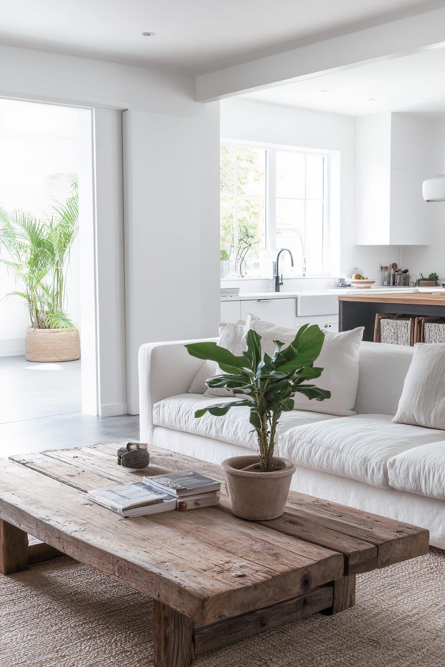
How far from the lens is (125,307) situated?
5.66 meters

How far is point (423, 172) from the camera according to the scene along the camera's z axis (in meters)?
8.17

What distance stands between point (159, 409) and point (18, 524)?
5.55 ft

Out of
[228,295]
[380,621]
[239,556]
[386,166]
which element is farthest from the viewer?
[386,166]

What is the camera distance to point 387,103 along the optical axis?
7.36 meters

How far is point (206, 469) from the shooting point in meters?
2.61

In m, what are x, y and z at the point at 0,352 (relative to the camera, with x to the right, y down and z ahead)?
(-2.83, 0.25, 9.12)

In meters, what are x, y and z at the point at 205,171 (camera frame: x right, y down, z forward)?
(-0.15, -1.37, 6.06)

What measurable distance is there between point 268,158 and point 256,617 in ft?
20.2

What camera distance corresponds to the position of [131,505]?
83.1 inches

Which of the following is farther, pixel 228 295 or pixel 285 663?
pixel 228 295

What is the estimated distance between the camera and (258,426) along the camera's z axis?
2.07 m

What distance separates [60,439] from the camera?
4.79 metres

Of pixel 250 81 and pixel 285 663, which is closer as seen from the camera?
pixel 285 663

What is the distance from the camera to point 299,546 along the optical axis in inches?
73.7

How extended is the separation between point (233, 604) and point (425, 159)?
7431mm

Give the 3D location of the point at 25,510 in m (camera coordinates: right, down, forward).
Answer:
(-0.60, 0.54, 2.19)

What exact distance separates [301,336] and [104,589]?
1.16 meters

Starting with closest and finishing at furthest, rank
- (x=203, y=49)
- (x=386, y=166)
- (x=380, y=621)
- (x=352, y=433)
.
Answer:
(x=380, y=621)
(x=352, y=433)
(x=203, y=49)
(x=386, y=166)

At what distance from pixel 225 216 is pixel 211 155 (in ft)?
4.49

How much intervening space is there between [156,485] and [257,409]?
0.47 m

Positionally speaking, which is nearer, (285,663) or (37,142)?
(285,663)

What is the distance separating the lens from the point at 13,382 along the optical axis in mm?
7188
